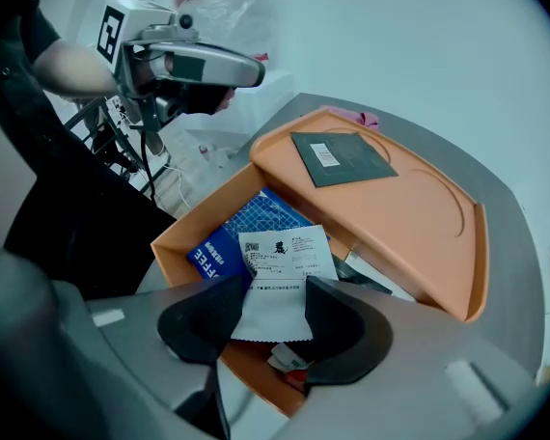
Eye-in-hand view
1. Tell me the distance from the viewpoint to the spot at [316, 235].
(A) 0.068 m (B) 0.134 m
(B)
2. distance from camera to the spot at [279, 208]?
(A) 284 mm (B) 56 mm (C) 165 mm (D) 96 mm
(C)
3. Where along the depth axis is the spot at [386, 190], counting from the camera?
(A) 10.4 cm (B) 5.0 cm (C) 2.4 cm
(A)
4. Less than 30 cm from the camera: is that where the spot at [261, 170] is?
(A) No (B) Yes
(B)
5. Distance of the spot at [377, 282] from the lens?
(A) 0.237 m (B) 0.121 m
(B)
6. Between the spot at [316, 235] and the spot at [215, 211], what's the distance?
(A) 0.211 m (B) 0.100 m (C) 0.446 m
(B)
